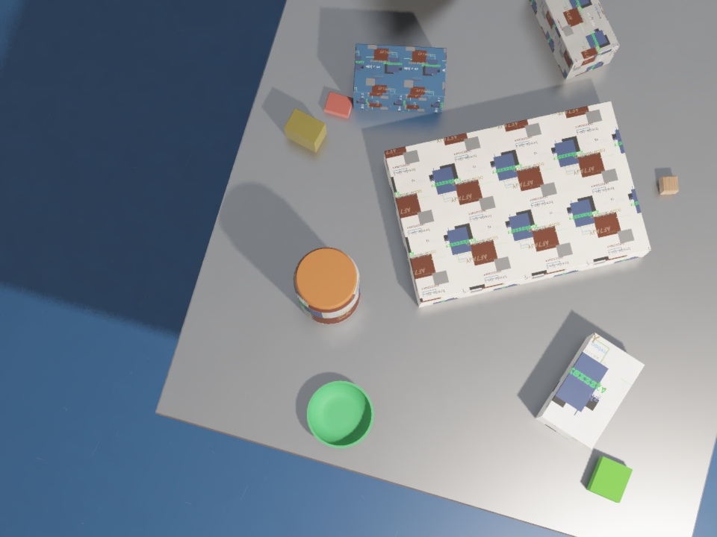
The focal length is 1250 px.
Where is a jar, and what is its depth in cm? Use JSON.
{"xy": [327, 285], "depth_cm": 154.7}
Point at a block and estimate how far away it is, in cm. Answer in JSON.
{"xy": [338, 104], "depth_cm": 172.6}
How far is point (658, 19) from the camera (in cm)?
175.8
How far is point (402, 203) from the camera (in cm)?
166.3
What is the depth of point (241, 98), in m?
2.40
